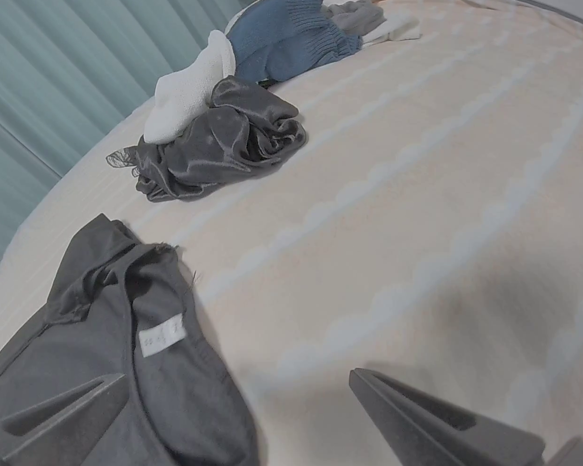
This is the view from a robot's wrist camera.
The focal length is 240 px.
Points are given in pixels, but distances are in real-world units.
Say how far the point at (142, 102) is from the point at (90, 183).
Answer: 100.4 cm
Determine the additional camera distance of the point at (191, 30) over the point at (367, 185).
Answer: 89.3 cm
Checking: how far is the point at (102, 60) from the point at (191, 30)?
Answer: 52.2 cm
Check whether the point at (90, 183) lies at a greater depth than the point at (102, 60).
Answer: Nope
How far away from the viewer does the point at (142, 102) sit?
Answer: 117.4 cm
